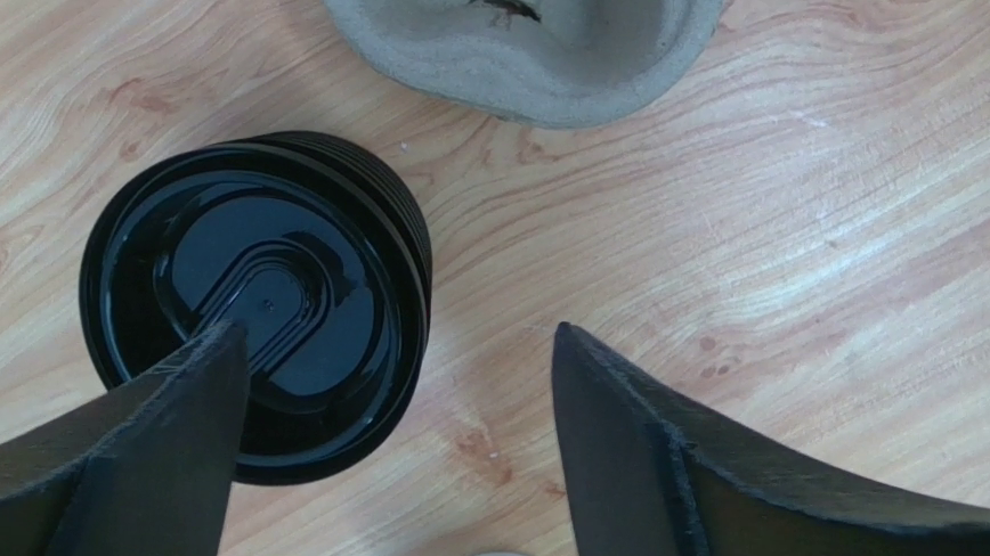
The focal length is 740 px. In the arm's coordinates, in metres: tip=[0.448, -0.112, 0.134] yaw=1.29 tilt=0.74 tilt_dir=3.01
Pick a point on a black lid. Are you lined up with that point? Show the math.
Black lid: at (262, 234)
Where the gripper would land if lowered vertically: (419, 307)
Error right in the picture ≈ -0.043 m
Error up in the picture ≈ 0.016 m
Picture right, in the arm's axes = (cos(yaw), sin(yaw)) = (cos(1.29), sin(1.29)) = (0.277, 0.961)
Picture up, in the arm's axes = (-sin(yaw), cos(yaw)) = (-0.961, 0.277)
Move = error right · picture right + error up · picture up = -0.043 · (0.277, 0.961) + 0.016 · (-0.961, 0.277) = (-0.027, -0.037) m
Goal = tip + move = (0.448, -0.112) + (-0.027, -0.037) = (0.421, -0.149) m
Length of the move = √((-0.027)² + (-0.037)²) = 0.046 m
Lined up (within 0.02 m)? 0.046 ≥ 0.02, so no
